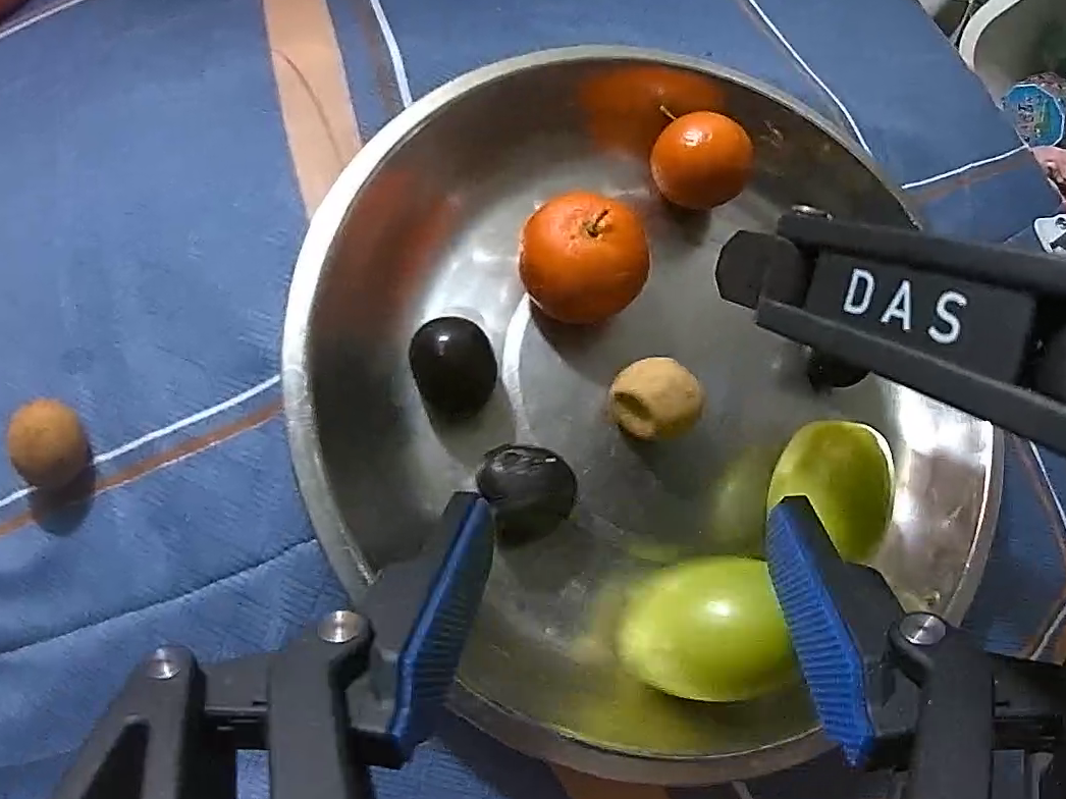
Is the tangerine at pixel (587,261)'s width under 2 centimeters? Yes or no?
No.
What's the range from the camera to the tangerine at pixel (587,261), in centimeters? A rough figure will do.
17 centimeters from the camera.
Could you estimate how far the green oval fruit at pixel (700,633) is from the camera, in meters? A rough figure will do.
0.14 meters, roughly.
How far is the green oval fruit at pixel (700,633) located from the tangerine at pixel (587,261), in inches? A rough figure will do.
Around 4 inches.
